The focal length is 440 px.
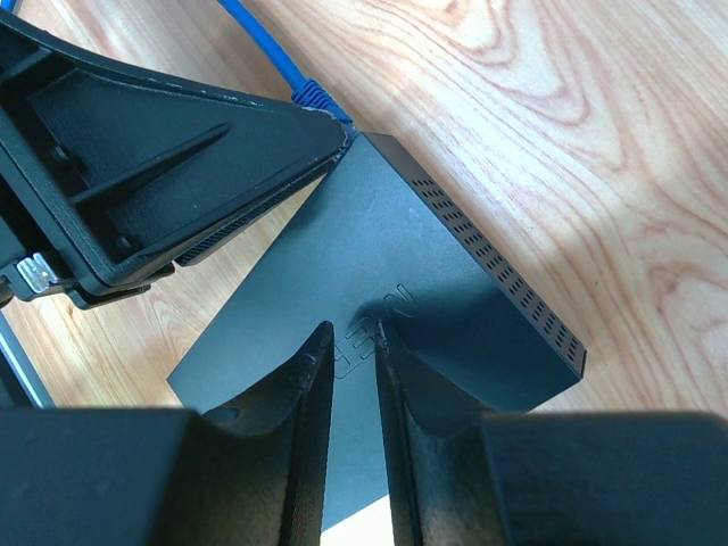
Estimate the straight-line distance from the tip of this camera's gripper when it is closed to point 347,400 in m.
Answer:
0.031

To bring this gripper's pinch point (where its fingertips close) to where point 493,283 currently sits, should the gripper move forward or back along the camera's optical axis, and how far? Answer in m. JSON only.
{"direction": "back", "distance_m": 0.021}

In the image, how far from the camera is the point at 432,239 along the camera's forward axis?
0.439 ft

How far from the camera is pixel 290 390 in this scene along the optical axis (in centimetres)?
8.7

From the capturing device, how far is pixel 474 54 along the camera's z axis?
0.463ft

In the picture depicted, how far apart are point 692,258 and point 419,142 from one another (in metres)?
0.090

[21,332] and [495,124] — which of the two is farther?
[21,332]

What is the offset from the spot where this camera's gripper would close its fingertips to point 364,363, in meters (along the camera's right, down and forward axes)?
(0.003, 0.012, 0.007)

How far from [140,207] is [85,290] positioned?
0.092ft

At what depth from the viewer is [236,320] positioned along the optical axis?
0.181 meters

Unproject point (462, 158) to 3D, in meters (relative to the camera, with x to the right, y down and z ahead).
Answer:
(0.035, -0.038, 0.150)

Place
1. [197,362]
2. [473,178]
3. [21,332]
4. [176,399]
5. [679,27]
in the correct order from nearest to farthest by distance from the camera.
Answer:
1. [679,27]
2. [473,178]
3. [197,362]
4. [176,399]
5. [21,332]

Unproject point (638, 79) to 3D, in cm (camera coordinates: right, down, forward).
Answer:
(7.8, -5.4, 12.2)

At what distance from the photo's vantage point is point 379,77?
0.520ft

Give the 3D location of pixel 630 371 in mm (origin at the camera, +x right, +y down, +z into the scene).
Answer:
(85, 32, 137)

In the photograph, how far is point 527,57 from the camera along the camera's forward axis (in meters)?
0.134

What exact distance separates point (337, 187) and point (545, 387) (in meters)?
0.089

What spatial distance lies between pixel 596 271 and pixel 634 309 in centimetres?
1.6

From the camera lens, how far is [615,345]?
13.8 cm

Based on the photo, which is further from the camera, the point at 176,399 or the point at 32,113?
the point at 176,399

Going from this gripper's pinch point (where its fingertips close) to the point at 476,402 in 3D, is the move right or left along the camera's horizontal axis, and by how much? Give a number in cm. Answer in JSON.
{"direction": "right", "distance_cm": 2.3}

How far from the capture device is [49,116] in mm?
124

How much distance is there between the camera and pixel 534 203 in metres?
0.141

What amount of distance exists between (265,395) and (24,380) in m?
0.370

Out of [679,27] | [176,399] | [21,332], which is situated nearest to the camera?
[679,27]

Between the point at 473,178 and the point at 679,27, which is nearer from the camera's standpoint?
the point at 679,27

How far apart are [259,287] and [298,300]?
0.72 inches
